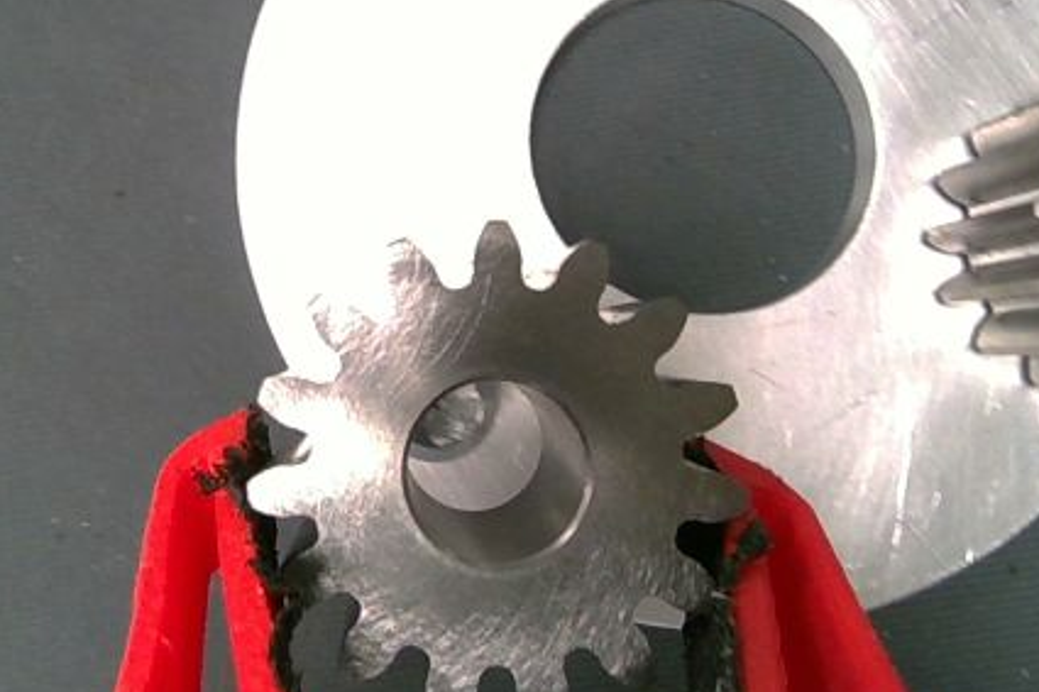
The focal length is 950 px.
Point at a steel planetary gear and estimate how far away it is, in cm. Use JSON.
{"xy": [492, 478], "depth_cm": 8.5}
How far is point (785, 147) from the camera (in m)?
0.142
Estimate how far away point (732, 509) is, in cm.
7.7
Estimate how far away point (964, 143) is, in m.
0.135
